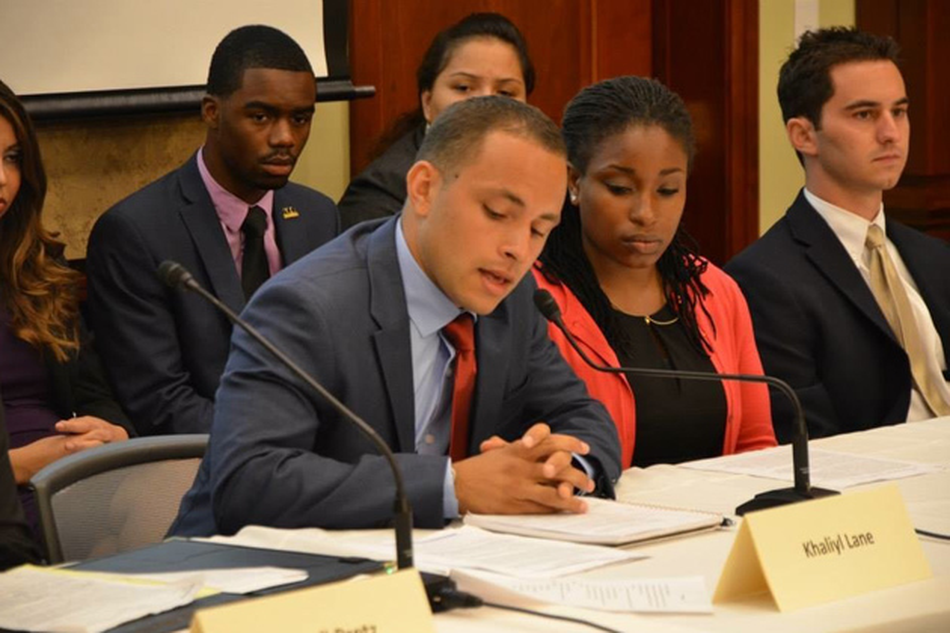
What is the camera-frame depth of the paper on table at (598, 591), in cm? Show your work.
Opposite edges: (461, 589), (711, 596)
Actual span across the line of sight ≈ 28.6 cm
Span in the image = √((711 - 461)² + (596 - 589)²) = 250 px
Focal length ≈ 2710 px
Depth = focal length · actual span / span in the image = 2710 · 28.6 / 250 = 310.0 cm
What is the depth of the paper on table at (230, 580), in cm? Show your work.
Opposite edges: (135, 578), (305, 571)
Actual span across the line of sight ≈ 19.5 cm
Span in the image = √((305 - 135)² + (578 - 571)²) = 170 px
Depth = focal length · actual span / span in the image = 2710 · 19.5 / 170 = 310.9 cm
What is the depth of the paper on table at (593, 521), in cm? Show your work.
Opposite edges: (462, 521), (722, 521)
Actual span across the line of sight ≈ 35.9 cm
Span in the image = 722 - 462 = 260 px
Depth = focal length · actual span / span in the image = 2710 · 35.9 / 260 = 374.2 cm
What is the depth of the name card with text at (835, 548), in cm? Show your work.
Opposite edges: (711, 599), (923, 551)
Actual span across the line of sight ≈ 25.6 cm
Span in the image = √((923 - 711)² + (599 - 551)²) = 217 px
Depth = focal length · actual span / span in the image = 2710 · 25.6 / 217 = 319.7 cm
